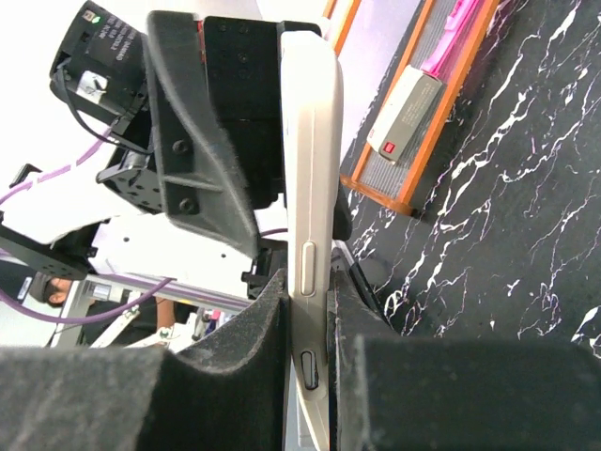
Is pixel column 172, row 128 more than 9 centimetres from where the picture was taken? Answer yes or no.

Yes

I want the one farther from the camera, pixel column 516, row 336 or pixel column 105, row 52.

Pixel column 516, row 336

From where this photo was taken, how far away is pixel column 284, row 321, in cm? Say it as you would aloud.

Eleven centimetres

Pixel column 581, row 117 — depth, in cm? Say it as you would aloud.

Thirty centimetres

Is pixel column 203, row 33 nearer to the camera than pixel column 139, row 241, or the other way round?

Pixel column 203, row 33

